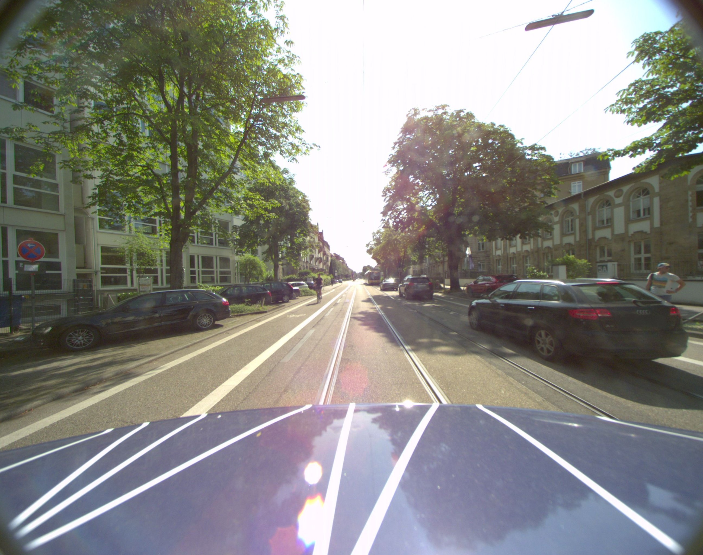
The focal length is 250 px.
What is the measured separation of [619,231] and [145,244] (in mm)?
34242

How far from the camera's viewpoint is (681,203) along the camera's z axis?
14.6m

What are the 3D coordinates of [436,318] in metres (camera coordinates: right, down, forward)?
(3.32, 1.51, 9.80)

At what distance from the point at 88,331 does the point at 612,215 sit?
96.2ft

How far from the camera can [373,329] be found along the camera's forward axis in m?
7.91

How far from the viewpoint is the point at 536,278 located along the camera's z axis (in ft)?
65.5

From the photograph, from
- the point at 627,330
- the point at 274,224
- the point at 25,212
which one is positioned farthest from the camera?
the point at 274,224

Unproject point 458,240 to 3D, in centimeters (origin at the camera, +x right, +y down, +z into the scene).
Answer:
(919, -348, 2143)

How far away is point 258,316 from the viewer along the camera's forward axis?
466 inches

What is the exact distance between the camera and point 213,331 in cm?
873

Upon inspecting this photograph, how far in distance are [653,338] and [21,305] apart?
1643 cm

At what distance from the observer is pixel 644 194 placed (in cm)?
1644

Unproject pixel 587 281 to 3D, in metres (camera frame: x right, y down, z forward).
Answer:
(19.34, 0.11, 20.33)

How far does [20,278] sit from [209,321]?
9886mm

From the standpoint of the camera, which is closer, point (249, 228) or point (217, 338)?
point (217, 338)

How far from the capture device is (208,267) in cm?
2751

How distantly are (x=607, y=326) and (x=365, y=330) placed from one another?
5536 mm

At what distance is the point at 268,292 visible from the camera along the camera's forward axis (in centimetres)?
1484

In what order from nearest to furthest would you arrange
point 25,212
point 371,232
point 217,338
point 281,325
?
point 217,338, point 281,325, point 25,212, point 371,232

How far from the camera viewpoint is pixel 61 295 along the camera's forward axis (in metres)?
11.6

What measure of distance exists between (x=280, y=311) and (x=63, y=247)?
1052 centimetres

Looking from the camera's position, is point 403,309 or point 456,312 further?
point 403,309

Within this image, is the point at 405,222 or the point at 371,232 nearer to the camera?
the point at 405,222
